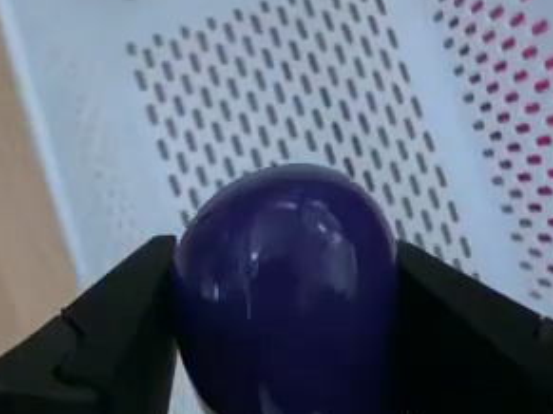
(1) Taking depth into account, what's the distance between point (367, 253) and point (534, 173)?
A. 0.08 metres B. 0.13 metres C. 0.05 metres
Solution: B
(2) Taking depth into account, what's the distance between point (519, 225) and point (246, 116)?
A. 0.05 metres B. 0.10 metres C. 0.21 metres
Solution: B
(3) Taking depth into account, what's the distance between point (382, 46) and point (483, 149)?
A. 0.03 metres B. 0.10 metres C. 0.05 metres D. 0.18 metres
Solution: C
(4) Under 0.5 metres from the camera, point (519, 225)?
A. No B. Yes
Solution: B
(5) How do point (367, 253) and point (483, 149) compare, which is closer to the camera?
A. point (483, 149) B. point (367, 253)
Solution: B
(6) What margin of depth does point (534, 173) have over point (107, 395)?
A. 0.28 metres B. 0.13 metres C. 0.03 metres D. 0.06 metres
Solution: B
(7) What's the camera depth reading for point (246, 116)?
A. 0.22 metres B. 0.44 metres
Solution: A
